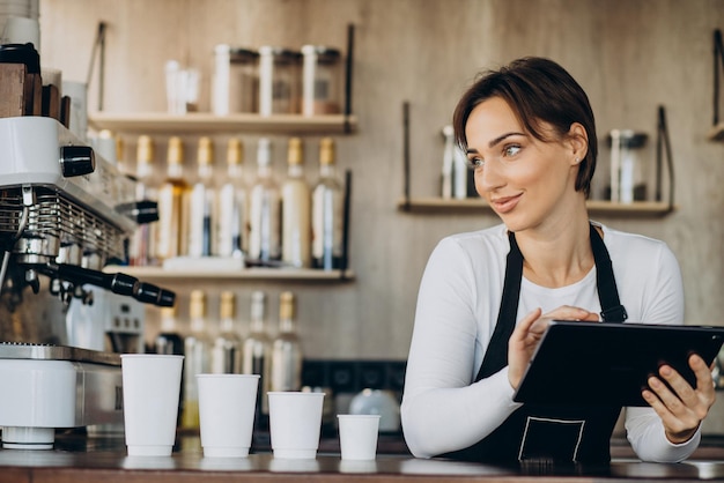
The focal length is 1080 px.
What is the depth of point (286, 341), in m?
3.625
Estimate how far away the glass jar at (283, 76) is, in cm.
370.9
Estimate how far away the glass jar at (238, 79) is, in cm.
368.9
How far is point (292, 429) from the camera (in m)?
1.332
